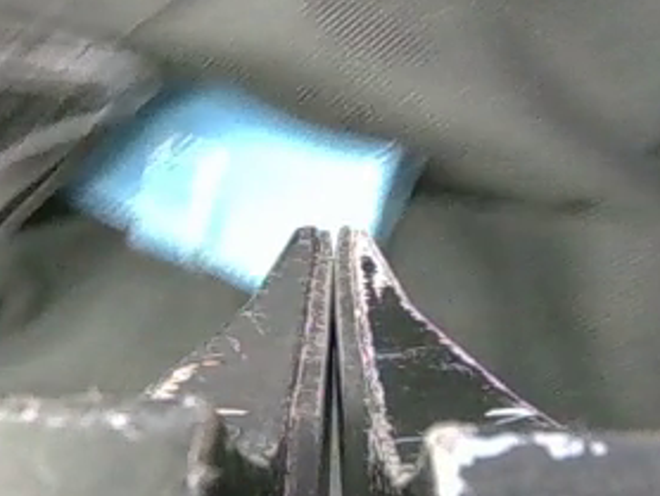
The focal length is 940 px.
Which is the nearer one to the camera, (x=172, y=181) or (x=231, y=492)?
(x=231, y=492)

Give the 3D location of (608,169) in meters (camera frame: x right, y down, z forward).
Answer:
(0.058, -0.016, 0.191)

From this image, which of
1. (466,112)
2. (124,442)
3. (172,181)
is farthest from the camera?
(172,181)

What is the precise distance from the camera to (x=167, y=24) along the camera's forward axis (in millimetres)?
214

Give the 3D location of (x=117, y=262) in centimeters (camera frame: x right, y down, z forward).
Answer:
(-5.7, 0.3, 25.4)

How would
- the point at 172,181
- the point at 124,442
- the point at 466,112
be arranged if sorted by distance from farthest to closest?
the point at 172,181 → the point at 466,112 → the point at 124,442

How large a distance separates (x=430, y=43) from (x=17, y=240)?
13.1 centimetres

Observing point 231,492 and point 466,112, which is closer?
point 231,492

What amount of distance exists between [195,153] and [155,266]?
0.110 ft

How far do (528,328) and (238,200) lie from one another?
7.5 cm

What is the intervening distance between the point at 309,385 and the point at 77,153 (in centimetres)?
18.5

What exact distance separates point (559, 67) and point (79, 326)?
0.477 feet

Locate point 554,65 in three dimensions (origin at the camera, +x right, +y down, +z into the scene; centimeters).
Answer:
(4.8, -3.9, 19.5)

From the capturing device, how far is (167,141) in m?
0.242

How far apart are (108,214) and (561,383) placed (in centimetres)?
12.9

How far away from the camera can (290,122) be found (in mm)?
215

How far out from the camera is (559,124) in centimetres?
19.2

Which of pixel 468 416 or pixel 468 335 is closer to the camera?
pixel 468 416

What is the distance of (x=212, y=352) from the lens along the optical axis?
0.313ft

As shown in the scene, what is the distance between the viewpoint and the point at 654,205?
0.191 metres

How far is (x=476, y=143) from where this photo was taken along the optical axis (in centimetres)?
19.4

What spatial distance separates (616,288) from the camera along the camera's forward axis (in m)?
0.191

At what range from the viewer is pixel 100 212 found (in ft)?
0.839
